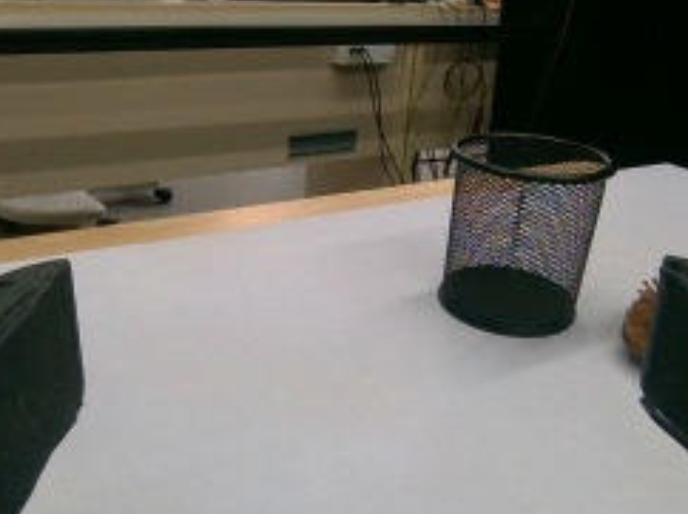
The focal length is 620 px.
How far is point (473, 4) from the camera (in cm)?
176.5
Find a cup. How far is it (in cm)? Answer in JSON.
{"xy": [521, 234], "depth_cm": 32.9}
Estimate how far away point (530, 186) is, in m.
0.315
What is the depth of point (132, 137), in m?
1.477
